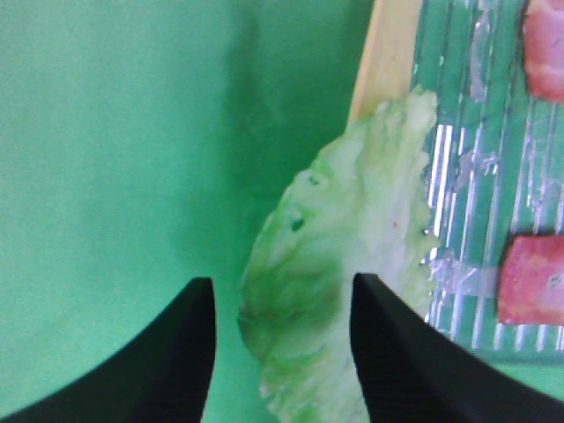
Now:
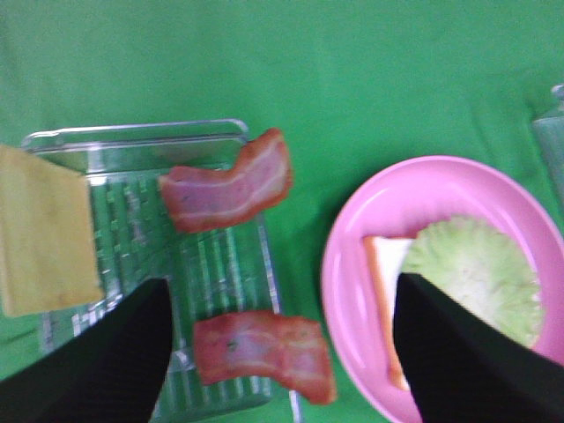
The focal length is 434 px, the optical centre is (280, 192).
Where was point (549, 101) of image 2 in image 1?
out of view
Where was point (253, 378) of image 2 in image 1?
[562, 331]
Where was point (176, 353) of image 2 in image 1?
[480, 273]
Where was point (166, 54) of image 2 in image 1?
out of view
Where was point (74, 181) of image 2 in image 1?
out of view
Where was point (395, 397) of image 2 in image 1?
out of view
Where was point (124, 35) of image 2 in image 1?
out of view
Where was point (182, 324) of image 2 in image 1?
[495, 233]
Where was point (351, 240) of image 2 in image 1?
out of view
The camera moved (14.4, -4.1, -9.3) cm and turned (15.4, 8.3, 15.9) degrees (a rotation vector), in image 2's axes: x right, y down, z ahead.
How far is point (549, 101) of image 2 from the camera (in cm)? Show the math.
Same point in image 1: out of view, so can't triangulate
Depth ≈ 42.3 cm
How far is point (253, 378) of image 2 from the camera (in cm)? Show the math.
Same point in image 1: (562, 331)
Lens distortion: small
Corrected for the turn = (562, 331) rotated by (-15.4, -8.3, -15.9) degrees = (545, 374)
Shift in x = 545 − 253 = 292 px
Pixels from centre = 545 − 280 = 265 px
Depth = (focal length × move right − pixels from centre × move ahead) ÷ shift = (434 × 14.4 − 265 × (-9.3)) ÷ 292 = (6249.6 − (-2464.5)) ÷ 292 = 8714.1 ÷ 292 = 29.8 cm
